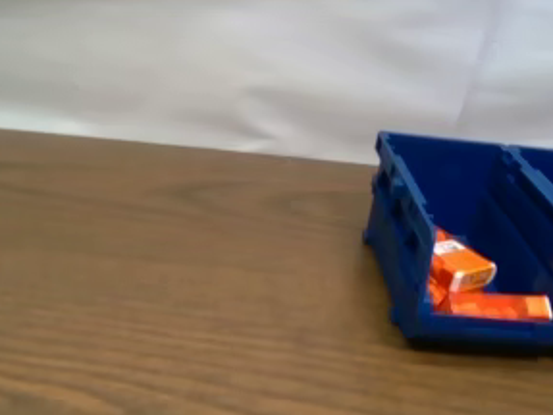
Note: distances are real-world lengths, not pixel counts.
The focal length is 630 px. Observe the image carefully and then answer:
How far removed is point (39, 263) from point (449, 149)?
1.018ft

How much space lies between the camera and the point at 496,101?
1.981ft

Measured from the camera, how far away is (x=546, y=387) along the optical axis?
37.3 cm

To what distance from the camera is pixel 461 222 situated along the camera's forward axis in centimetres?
50.9

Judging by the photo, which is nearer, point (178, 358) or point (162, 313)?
point (178, 358)

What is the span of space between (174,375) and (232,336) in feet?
0.160

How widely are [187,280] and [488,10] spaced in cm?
35.1

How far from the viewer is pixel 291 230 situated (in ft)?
1.621

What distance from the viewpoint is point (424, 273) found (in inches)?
14.31

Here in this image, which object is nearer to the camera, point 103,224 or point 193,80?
point 103,224

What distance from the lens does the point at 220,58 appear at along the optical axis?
0.572m

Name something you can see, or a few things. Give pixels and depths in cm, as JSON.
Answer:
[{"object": "white backdrop", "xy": [95, 2], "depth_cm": 54.6}, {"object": "tray", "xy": [482, 323], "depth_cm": 36.8}]

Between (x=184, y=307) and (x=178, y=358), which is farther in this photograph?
(x=184, y=307)

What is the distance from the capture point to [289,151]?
0.615 m

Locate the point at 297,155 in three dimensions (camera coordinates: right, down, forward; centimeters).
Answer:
(1.9, -4.9, 61.8)

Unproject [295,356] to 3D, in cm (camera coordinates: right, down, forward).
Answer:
(1.1, 8.8, 36.5)

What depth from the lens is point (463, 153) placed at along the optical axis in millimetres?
488

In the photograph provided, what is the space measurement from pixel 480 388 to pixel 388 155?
16.4cm
